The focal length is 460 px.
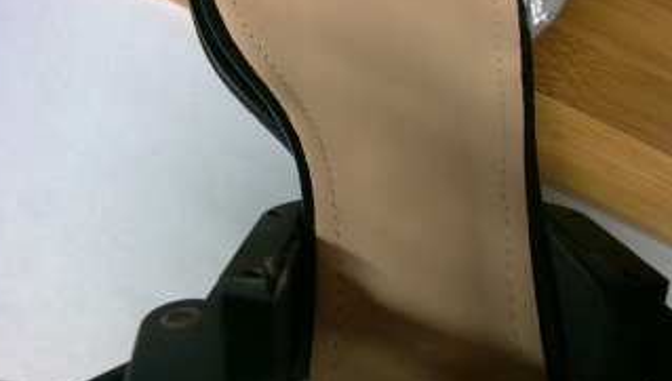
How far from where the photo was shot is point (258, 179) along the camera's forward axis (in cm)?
14.1

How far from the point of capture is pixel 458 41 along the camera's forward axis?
89 mm

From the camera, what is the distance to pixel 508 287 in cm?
8.0

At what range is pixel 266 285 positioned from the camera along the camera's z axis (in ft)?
0.230

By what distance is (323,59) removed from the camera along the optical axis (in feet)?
0.297

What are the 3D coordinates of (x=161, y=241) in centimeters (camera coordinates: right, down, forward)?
(-5.2, 1.5, 14.2)

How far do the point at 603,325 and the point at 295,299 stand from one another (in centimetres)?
5.0

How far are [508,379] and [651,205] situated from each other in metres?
0.075

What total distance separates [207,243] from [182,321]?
0.075 meters

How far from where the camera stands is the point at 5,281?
0.147 metres

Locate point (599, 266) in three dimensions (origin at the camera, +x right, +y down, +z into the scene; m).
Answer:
(0.043, 0.012, 0.070)

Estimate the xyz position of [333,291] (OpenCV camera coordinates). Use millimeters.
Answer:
(0, 18, 82)

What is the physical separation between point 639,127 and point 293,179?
0.332 feet

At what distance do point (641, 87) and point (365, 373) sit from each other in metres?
0.115

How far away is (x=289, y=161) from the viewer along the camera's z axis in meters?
0.141

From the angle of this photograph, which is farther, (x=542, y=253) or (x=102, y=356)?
(x=102, y=356)

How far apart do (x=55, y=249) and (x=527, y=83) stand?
5.58 inches

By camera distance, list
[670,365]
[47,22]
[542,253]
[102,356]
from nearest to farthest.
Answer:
[670,365] → [542,253] → [102,356] → [47,22]

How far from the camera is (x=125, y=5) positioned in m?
0.157

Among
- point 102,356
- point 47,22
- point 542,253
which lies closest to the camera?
point 542,253

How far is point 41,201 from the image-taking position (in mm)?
150

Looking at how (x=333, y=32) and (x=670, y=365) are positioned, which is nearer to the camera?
(x=670, y=365)

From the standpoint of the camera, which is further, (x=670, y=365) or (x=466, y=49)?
(x=466, y=49)
